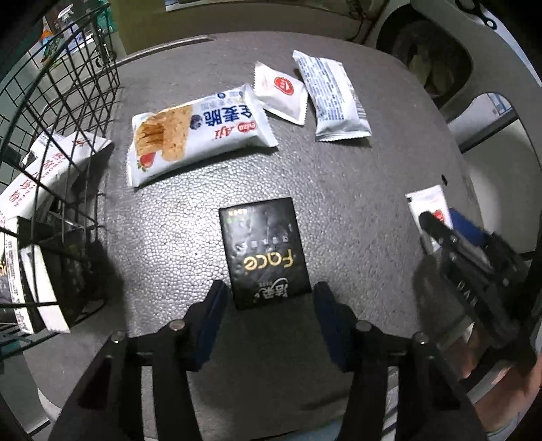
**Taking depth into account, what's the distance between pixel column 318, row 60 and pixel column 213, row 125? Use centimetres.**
Around 13.4 cm.

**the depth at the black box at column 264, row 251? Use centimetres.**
Around 13.1 cm.

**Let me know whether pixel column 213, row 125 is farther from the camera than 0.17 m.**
no

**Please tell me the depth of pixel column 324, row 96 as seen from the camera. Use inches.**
Depth: 5.9 in.

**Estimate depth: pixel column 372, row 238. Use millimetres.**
It's about 157 mm away.

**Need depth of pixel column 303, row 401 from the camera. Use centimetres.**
That's 12.5 cm.

